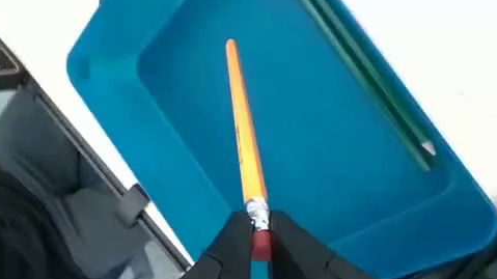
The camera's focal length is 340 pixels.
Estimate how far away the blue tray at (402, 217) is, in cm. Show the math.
True size ≈ 18.9 cm
Opposite edges: (163, 214), (379, 54)
Size in pixels = √((379 − 163)² + (214 − 54)²) = 269 px
Distance = focal length × true size / size in pixels = 340 × 18.9 / 269 = 23.9 cm
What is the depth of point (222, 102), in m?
0.285
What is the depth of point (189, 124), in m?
0.307
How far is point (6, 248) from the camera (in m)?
0.524
